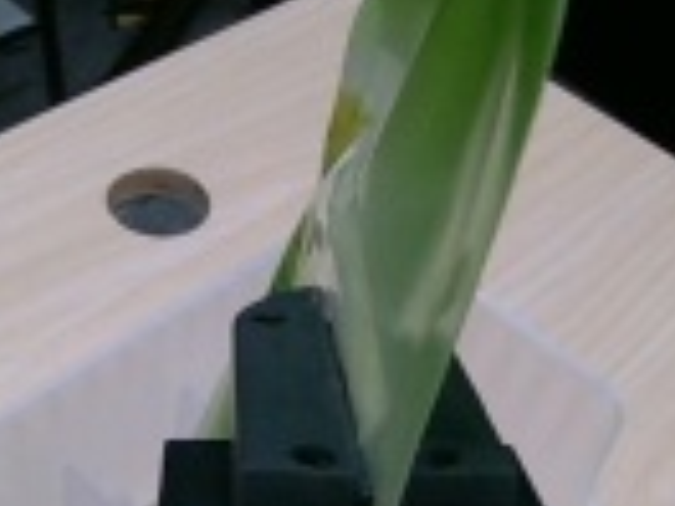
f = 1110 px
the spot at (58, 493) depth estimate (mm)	357
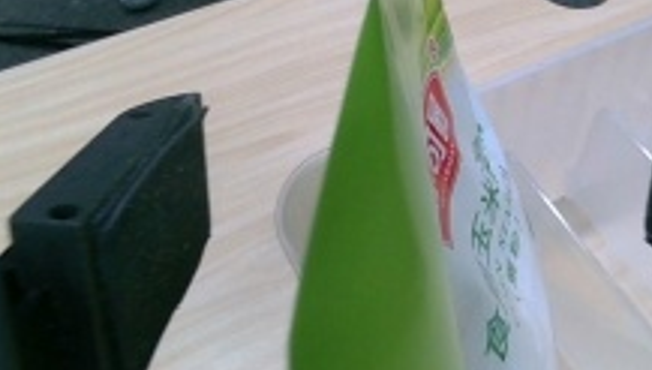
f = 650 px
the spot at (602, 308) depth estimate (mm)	215
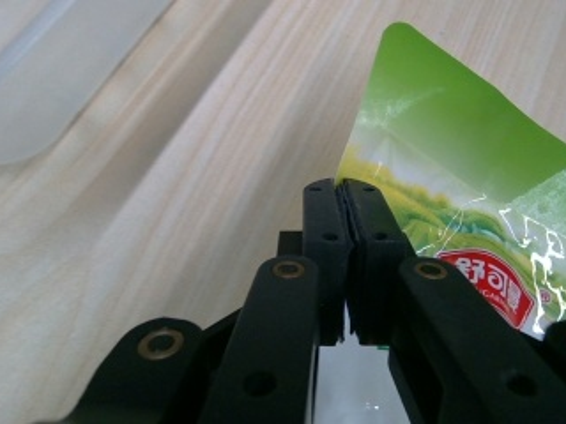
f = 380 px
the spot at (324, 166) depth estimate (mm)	152
